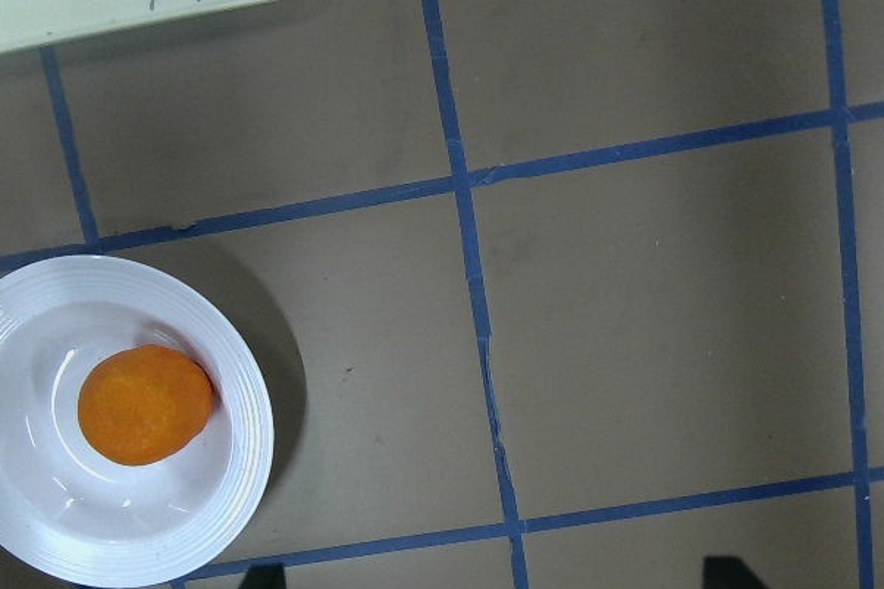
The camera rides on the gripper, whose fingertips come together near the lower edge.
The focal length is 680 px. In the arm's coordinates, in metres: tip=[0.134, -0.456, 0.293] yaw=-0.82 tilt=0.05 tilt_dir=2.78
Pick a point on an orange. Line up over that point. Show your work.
Orange: at (147, 398)
Going straight down, the gripper lands at: (477, 365)
Error right in the image ≈ -0.192 m
Error up in the image ≈ -0.007 m
Image right, in the arm's axes = (cos(yaw), sin(yaw)) = (cos(-0.82), sin(-0.82)) = (0.682, -0.731)
Image up, in the arm's axes = (-sin(yaw), cos(yaw)) = (0.731, 0.682)
Move = error right × image right + error up × image up = -0.192 × (0.682, -0.731) + (-0.007) × (0.731, 0.682) = (-0.136, 0.136) m
Target = tip + move = (0.134, -0.456) + (-0.136, 0.136) = (-0.002, -0.320) m
Length of the move = √((-0.136)² + 0.136²) = 0.192 m
Already lined up (within 0.02 m)? 0.192 ≥ 0.02, so no
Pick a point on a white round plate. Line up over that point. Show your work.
White round plate: at (94, 520)
Going straight down, the gripper lands at: (477, 365)
Error right in the image ≈ -0.262 m
Error up in the image ≈ -0.104 m
Image right, in the arm's axes = (cos(yaw), sin(yaw)) = (cos(-0.82), sin(-0.82)) = (0.682, -0.731)
Image up, in the arm's axes = (-sin(yaw), cos(yaw)) = (0.731, 0.682)
Move = error right × image right + error up × image up = -0.262 × (0.682, -0.731) + (-0.104) × (0.731, 0.682) = (-0.255, 0.121) m
Target = tip + move = (0.134, -0.456) + (-0.255, 0.121) = (-0.121, -0.335) m
Length of the move = √((-0.255)² + 0.121²) = 0.282 m
Already lined up (within 0.02 m)? 0.282 ≥ 0.02, so no
